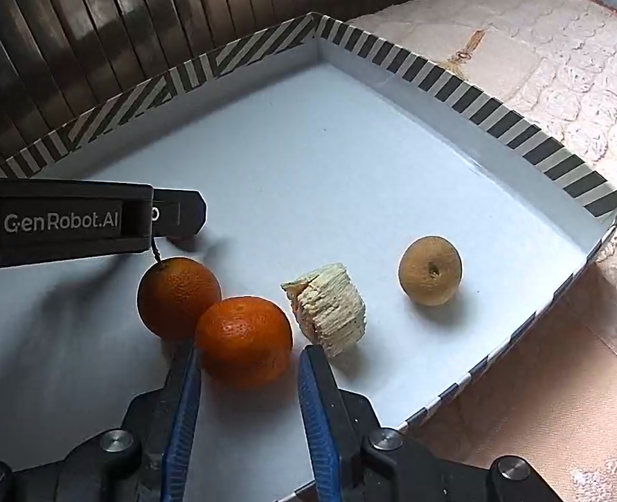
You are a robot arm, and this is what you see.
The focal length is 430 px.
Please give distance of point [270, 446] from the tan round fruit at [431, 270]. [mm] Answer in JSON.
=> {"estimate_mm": 81}
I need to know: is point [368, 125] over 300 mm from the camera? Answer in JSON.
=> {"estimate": false}
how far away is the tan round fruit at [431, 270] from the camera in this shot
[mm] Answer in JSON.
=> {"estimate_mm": 145}
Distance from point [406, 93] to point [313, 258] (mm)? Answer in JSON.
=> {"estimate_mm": 116}
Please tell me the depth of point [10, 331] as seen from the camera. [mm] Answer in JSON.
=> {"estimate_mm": 168}
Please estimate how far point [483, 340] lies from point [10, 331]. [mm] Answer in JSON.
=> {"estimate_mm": 211}
